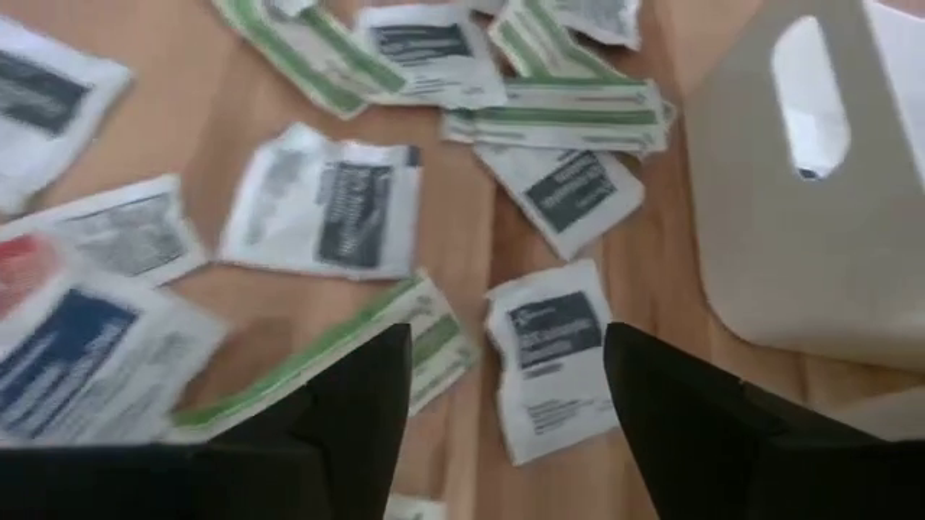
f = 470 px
1. Is the green strip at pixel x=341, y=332 the wrong answer to 'which is more to the left in this image, the green strip or the white sachet at pixel x=547, y=319?'
no
2. Suppose the robot is aiming for the green strip but is positioned above the white sachet at pixel x=547, y=319 by mistake. To fix this, should it move left or right?
left
